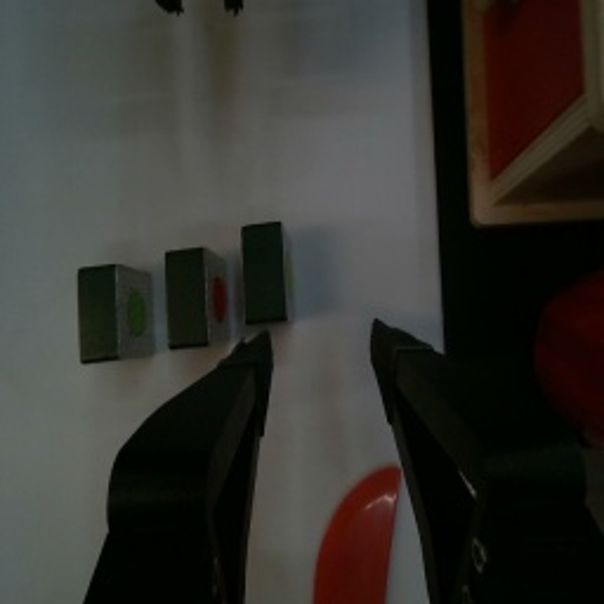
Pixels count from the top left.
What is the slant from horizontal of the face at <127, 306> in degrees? 87
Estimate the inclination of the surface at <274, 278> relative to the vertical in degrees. 89
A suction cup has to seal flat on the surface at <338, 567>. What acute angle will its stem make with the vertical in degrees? 2
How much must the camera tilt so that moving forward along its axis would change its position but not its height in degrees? 85
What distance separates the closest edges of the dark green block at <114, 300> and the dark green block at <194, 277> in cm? 2
